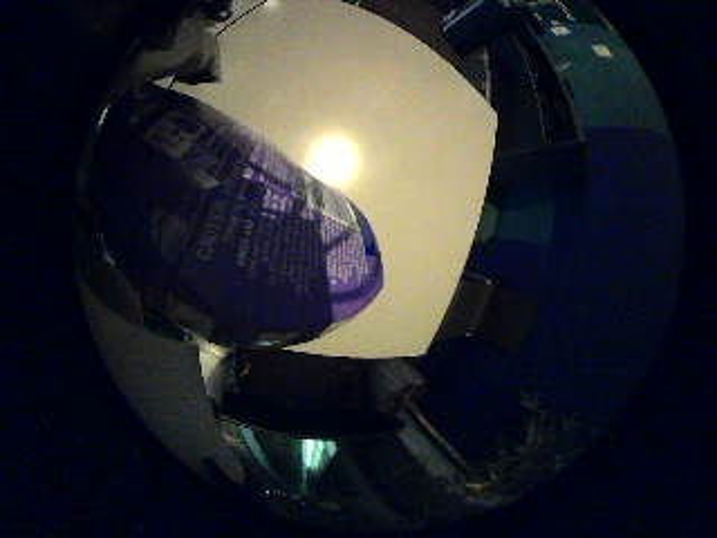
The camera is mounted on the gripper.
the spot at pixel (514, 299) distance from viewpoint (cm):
91.0
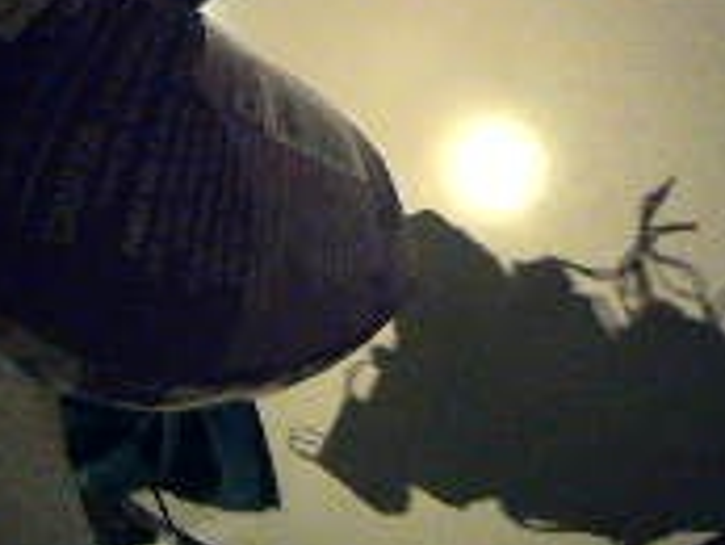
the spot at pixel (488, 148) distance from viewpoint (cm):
16.9
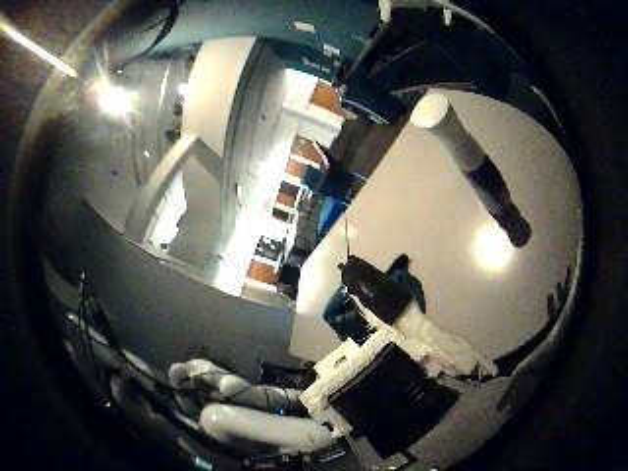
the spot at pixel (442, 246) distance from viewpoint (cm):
27.4
